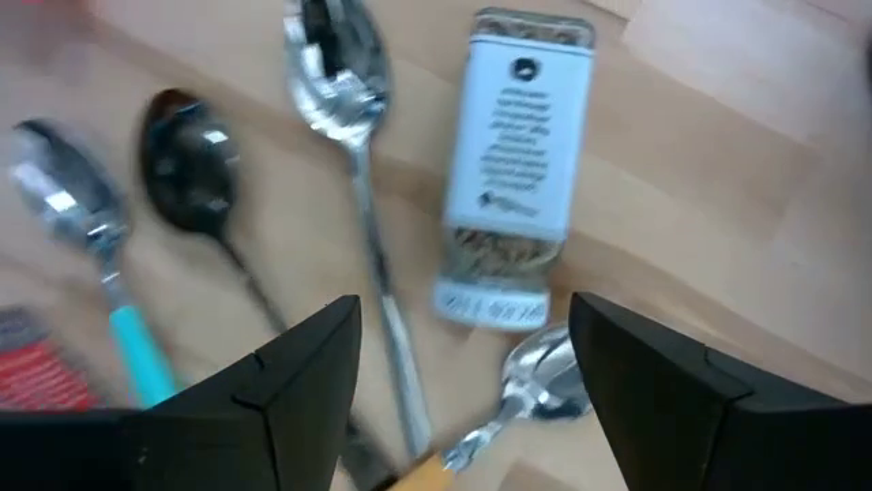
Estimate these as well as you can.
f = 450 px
Suppose a bug flipped the camera feed horizontally. Would the white-lidded spice jar at x=532, y=48 then show up to the left or right of the spoon at x=61, y=182?
left
Seen from the camera, does reaching the white-lidded spice jar at x=532, y=48 from its right put the hand between the spoon at x=61, y=182 and the white-lidded spice jar at x=532, y=48?
no
